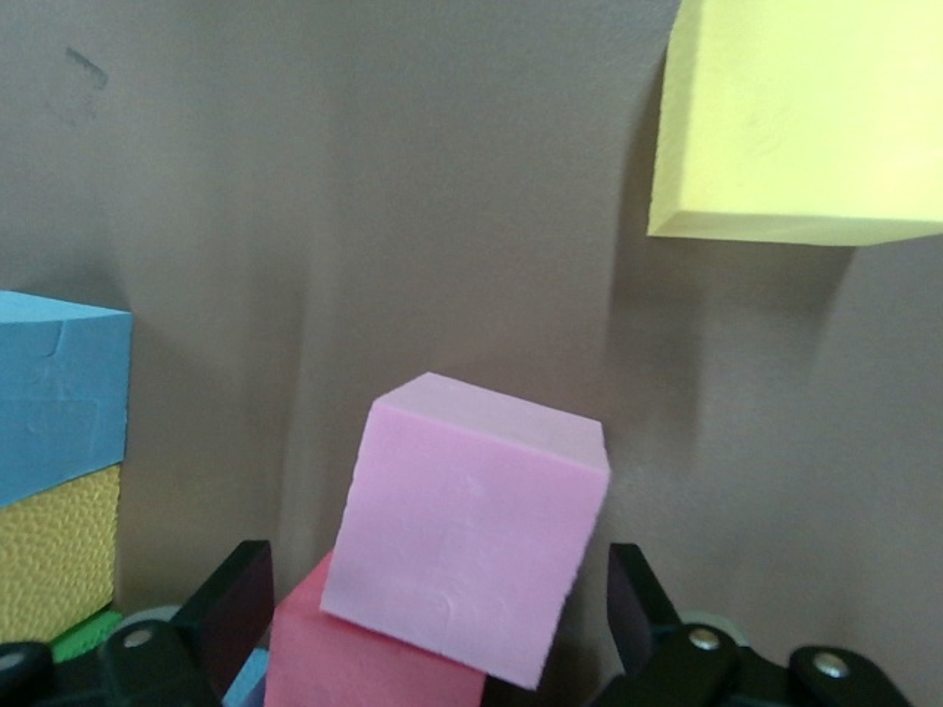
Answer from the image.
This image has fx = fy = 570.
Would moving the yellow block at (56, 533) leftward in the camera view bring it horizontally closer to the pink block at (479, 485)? no
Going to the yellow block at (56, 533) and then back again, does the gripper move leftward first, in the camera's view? yes
